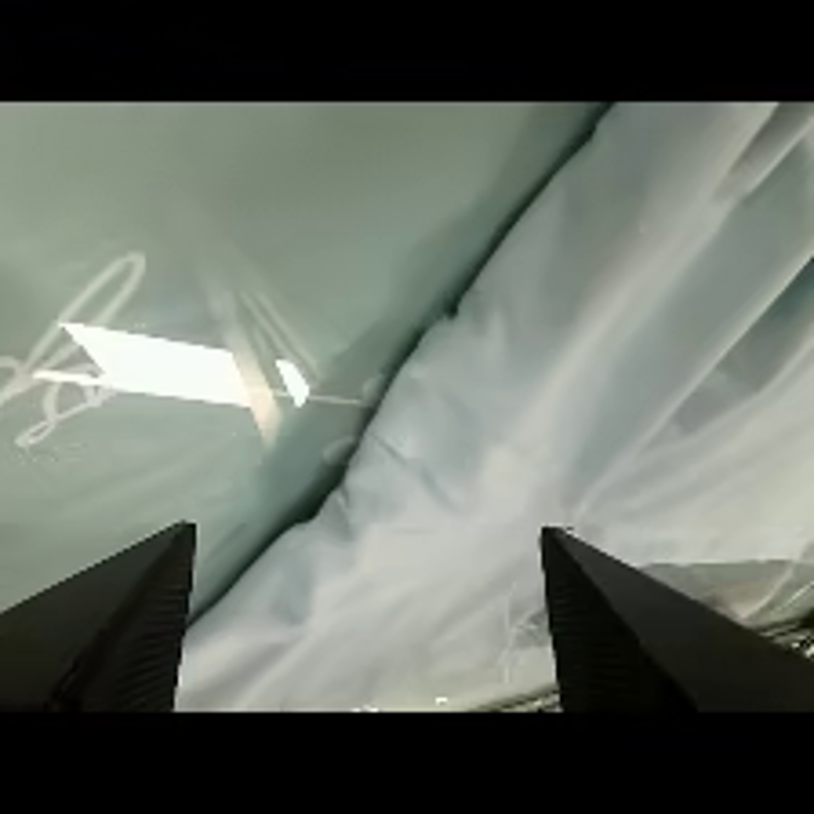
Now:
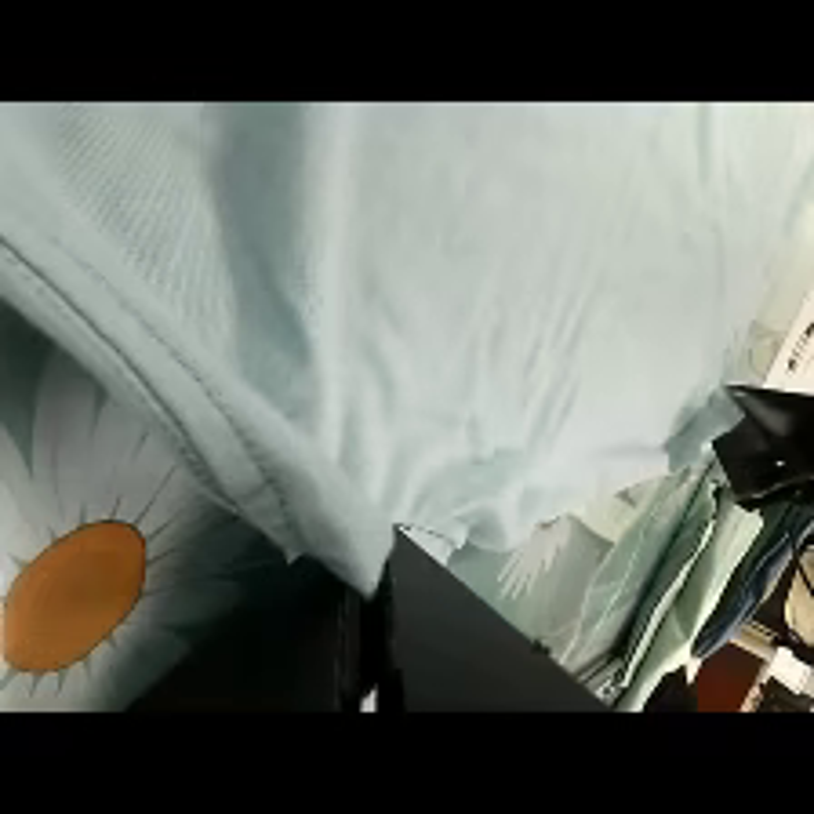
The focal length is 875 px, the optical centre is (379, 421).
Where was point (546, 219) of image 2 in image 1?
out of view
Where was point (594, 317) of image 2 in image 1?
out of view
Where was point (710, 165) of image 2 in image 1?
out of view
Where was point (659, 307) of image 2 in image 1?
out of view
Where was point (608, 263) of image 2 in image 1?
out of view
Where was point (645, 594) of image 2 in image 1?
out of view
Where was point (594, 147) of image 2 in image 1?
out of view
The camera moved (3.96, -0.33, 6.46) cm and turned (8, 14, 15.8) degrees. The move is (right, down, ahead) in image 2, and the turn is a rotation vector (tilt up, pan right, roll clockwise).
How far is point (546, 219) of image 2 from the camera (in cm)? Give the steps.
In image 1: out of view, so can't triangulate
Depth by eye ≈ 30.0 cm
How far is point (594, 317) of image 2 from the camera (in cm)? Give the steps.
In image 1: out of view, so can't triangulate
Depth by eye ≈ 37.4 cm
